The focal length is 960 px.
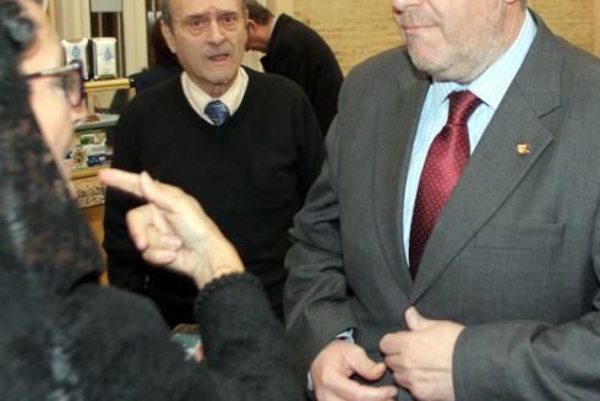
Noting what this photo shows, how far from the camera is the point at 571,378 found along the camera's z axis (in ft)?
4.85

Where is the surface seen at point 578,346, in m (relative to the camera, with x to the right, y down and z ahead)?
(0.44, 0.23, 1.48)

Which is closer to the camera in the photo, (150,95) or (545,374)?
(545,374)

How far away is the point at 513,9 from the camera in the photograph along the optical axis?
68.0 inches

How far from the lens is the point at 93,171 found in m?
4.42

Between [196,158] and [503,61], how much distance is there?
1.36 metres

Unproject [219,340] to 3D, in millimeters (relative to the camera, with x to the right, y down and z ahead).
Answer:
(-102, 180, 1258)

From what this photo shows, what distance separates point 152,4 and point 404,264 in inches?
221

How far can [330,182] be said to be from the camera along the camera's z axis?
6.53 ft

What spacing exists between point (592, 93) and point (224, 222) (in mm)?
1469

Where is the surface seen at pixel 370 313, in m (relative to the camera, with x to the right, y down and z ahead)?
(0.13, 0.21, 1.80)

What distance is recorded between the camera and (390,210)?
69.2 inches

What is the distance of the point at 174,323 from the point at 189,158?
493 mm

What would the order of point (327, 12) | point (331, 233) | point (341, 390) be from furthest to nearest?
point (327, 12)
point (331, 233)
point (341, 390)

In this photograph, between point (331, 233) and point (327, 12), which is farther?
point (327, 12)

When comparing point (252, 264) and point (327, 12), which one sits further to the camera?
point (327, 12)

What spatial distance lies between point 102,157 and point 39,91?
3443 mm

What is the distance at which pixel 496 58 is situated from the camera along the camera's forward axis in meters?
1.72

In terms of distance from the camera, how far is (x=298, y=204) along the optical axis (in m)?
3.00

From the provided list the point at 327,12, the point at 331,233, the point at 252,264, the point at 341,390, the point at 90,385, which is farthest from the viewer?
the point at 327,12

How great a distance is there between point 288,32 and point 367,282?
386 cm

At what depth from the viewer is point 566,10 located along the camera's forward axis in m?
12.1

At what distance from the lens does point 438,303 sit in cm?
165
